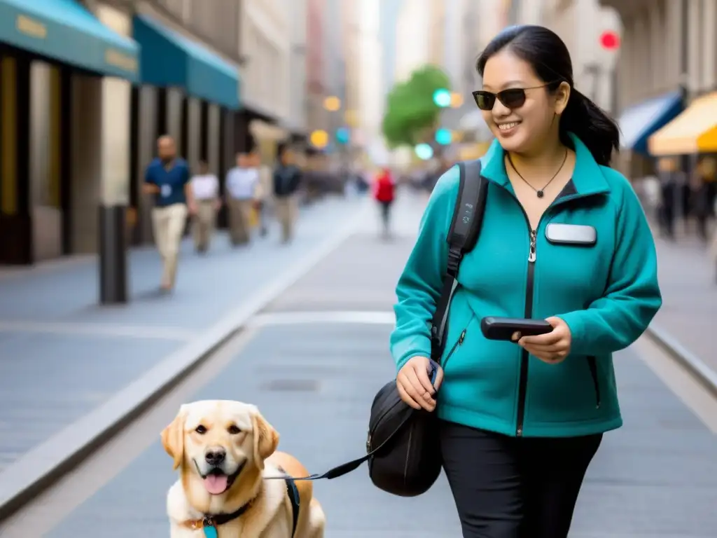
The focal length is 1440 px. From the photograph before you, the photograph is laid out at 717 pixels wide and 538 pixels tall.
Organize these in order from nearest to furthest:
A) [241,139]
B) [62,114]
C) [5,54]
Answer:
[5,54], [62,114], [241,139]

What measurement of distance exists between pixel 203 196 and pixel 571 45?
41.4 meters

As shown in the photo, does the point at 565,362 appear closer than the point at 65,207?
Yes

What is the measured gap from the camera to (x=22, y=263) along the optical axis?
20.6m

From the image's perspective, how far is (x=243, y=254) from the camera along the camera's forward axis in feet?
86.7

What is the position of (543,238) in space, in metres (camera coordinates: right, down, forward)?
(0.43, -0.07, 3.35)

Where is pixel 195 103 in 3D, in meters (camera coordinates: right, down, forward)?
(-4.10, -4.16, 36.19)

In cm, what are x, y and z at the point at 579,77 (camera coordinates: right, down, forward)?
(948, -822, 6184)

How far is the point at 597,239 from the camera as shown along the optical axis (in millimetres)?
3381

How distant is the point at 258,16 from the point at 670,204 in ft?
94.8

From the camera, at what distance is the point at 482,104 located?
348 cm

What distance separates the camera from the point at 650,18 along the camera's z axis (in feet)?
144

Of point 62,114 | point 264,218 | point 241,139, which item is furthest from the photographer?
point 241,139

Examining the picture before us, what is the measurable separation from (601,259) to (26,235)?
18140 millimetres

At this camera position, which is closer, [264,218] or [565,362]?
[565,362]

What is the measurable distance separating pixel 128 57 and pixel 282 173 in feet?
31.0

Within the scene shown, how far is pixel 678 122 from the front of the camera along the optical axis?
31750 mm

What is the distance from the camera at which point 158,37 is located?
26938 mm

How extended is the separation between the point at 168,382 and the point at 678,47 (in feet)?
102

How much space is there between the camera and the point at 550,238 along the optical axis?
3332mm

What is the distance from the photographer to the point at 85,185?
78.2 ft

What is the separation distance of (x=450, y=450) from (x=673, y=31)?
3733 centimetres

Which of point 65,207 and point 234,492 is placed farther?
point 65,207
